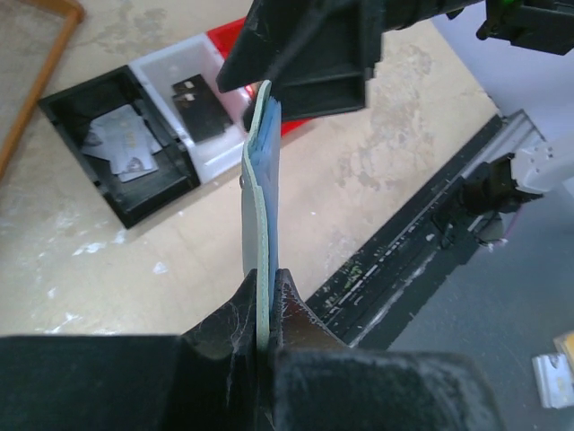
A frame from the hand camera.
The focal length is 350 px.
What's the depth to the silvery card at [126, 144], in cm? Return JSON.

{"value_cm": 50.6}

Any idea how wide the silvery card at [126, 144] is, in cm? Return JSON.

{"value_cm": 4.8}

